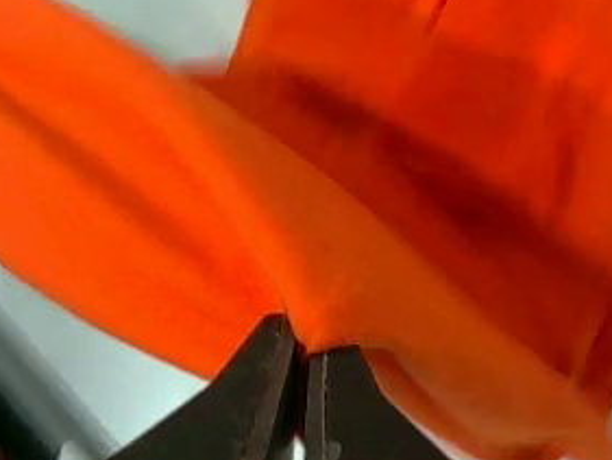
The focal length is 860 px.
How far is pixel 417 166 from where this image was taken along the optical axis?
300mm

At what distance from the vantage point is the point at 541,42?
275 millimetres

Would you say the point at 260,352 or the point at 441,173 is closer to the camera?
the point at 260,352

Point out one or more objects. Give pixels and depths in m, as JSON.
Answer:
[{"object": "shirt", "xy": [582, 35], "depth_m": 0.265}]

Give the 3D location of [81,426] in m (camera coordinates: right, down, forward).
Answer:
(-0.144, 0.126, 0.551)

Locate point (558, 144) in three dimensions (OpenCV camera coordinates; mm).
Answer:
(82, -27, 273)

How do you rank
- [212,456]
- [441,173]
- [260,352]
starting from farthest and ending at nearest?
[441,173], [260,352], [212,456]

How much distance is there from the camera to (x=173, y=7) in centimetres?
41.7

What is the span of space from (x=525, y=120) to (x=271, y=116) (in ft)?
0.327

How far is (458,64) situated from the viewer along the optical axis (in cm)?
29.3

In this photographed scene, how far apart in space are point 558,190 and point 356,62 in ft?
0.302

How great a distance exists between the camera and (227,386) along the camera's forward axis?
4.21 inches

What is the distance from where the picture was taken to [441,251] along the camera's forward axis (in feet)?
0.917

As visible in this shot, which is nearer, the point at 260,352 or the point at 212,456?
the point at 212,456

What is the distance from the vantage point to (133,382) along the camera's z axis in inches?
19.55

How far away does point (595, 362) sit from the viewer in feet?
0.871

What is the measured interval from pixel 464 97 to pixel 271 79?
8.6 centimetres

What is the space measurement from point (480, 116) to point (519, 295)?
0.063 meters
